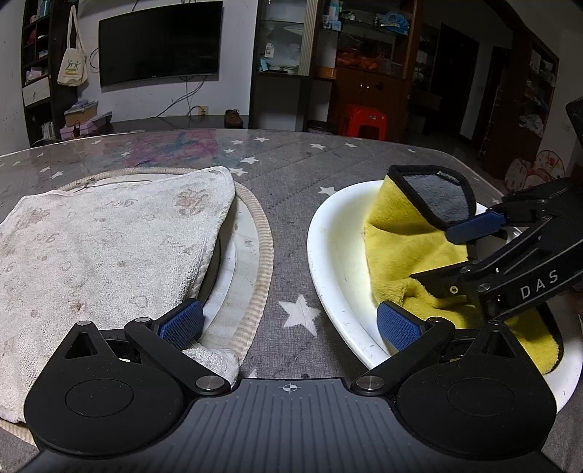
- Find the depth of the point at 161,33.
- 1.46m.
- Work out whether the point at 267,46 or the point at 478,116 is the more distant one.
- The point at 478,116.
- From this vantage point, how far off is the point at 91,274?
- 0.16m.
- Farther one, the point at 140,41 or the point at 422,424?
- The point at 140,41.
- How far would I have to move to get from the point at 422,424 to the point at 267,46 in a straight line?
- 1.91m.
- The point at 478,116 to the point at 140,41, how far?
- 5.05m.
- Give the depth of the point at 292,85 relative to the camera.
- 1.81m.
